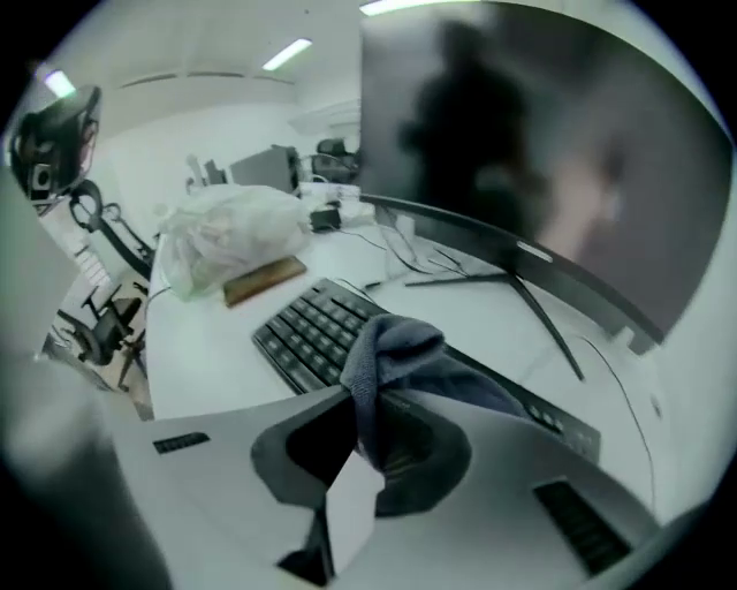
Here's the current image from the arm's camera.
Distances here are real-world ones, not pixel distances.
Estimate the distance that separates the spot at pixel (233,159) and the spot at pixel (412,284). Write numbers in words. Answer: One hundred fifty-nine inches
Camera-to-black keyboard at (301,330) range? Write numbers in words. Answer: Seven inches
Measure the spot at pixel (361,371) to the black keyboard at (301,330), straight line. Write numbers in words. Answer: Five inches
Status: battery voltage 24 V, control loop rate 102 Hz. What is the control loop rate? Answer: The control loop rate is 102 Hz.
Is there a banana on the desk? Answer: No, there is no banana on the desk.
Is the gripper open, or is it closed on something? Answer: The gripper looks closed on a dark blue-grey cloth.
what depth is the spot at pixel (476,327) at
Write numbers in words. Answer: Nine inches
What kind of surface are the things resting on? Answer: A white desk in an office
